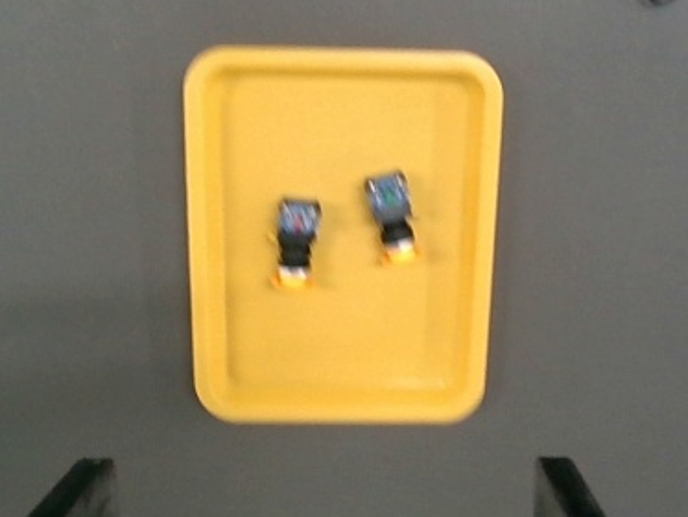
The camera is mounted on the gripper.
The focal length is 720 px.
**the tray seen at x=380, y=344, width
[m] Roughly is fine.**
0.27 meters

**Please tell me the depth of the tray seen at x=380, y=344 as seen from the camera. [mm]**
678 millimeters

